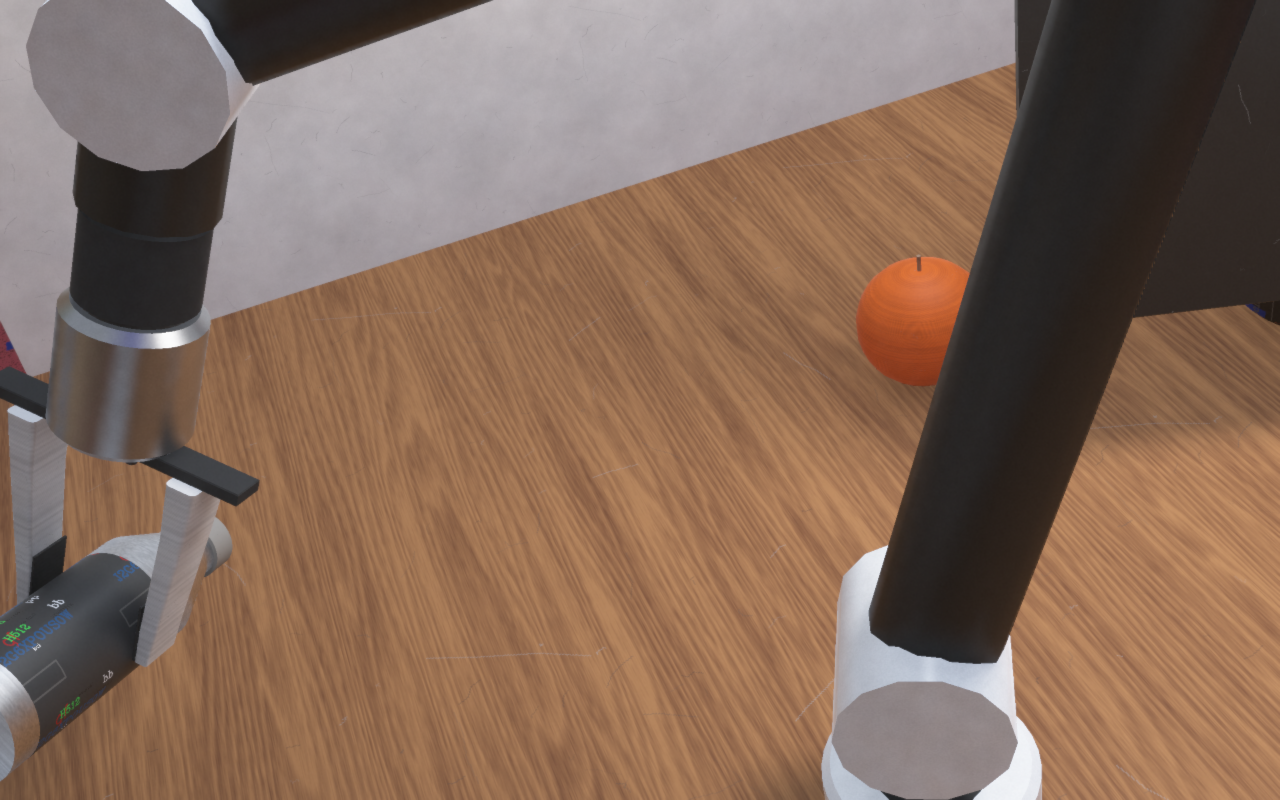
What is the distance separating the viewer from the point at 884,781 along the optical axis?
24.70 inches

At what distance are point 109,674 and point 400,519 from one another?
27.4 centimetres

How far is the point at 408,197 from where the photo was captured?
1398 millimetres

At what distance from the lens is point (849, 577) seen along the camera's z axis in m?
0.661

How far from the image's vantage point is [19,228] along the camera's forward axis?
1.293 m

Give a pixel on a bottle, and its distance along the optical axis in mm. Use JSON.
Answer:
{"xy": [79, 638], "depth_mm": 650}

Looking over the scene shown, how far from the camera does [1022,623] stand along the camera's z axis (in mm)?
775

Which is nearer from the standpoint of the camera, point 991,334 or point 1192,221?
point 991,334

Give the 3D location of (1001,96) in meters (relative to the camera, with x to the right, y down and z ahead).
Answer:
(0.285, -0.239, 1.216)

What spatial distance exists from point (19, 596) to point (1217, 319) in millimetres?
694

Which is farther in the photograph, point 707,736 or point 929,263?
point 929,263

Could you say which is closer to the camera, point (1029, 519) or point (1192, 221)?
point (1029, 519)

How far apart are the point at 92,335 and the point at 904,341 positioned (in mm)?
474

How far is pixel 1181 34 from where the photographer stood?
1.415 ft

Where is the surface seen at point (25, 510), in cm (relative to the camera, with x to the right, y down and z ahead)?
(-26.4, 4.8, 66.5)

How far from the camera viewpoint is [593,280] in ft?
3.601

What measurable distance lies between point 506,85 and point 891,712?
895mm

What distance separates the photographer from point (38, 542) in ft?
2.223
